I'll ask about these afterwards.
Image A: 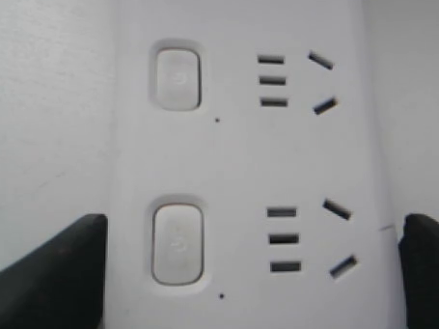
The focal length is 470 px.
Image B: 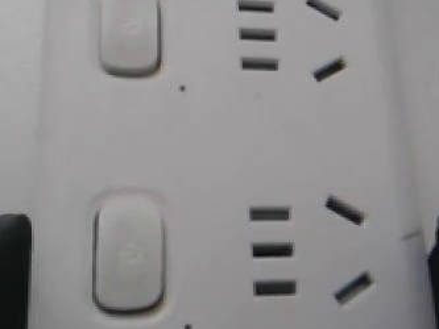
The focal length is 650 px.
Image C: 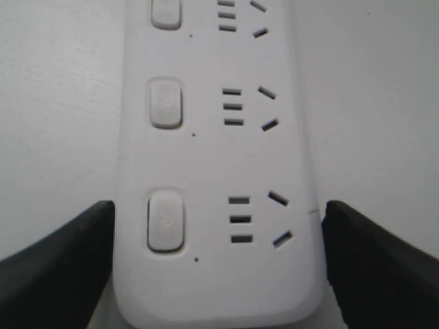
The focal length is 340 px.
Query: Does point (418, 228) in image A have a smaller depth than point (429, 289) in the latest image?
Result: No
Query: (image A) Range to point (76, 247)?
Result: ~10.3 cm
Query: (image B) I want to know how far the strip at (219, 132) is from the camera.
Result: ~11.7 cm
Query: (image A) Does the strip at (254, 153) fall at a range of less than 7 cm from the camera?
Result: No
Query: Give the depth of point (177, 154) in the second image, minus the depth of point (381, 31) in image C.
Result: -7.4 cm
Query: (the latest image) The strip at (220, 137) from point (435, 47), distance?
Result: ~15.2 cm
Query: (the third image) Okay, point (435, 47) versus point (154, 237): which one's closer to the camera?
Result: Point (154, 237)
